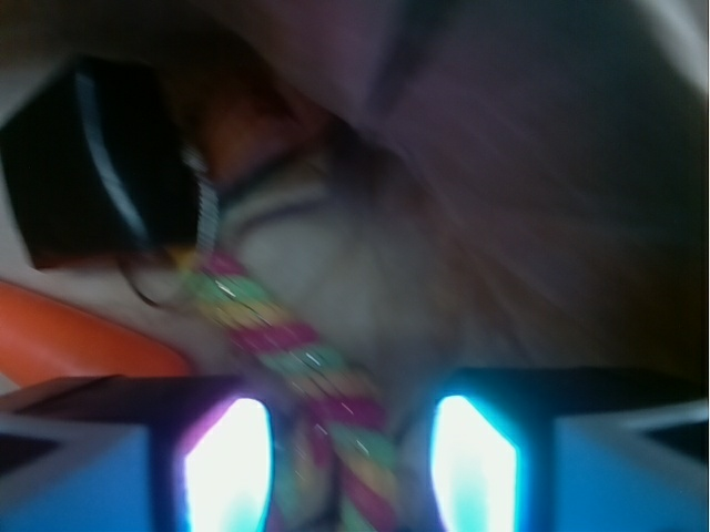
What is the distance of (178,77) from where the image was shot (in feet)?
0.314

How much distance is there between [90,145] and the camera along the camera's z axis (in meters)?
0.077

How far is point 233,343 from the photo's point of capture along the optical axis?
4.42 inches

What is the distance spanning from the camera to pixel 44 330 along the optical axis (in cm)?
9.5

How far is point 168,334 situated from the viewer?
0.112 metres

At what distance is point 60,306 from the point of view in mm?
101

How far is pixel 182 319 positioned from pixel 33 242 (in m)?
0.044

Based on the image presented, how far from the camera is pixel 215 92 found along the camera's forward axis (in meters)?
0.097

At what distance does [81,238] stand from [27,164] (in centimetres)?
2.3

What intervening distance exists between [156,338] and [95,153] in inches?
2.29

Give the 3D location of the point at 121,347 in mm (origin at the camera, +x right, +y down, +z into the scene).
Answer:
(-61, 22, 101)

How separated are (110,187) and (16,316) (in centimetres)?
5.3

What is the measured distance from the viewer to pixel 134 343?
0.340 ft

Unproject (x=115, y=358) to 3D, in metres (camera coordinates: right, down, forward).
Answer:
(-0.062, 0.024, 0.099)

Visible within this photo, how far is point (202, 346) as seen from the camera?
4.43 inches

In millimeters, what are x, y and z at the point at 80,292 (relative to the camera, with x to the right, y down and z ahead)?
(-77, 6, 106)
